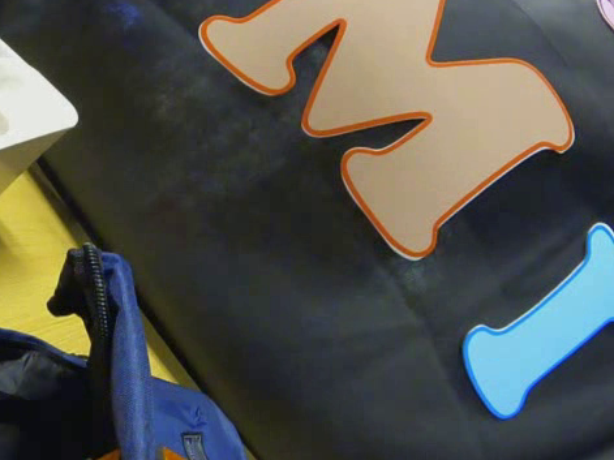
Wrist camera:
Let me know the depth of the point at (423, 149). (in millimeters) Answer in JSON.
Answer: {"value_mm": 442}
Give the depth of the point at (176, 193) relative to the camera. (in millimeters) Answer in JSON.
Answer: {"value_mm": 489}
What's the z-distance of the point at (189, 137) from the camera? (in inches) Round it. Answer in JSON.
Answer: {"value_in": 19}
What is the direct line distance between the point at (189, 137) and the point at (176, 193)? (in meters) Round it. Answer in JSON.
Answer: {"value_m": 0.08}
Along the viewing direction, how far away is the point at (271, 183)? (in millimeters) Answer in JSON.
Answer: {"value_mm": 471}
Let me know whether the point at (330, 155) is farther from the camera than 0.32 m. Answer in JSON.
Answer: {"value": true}
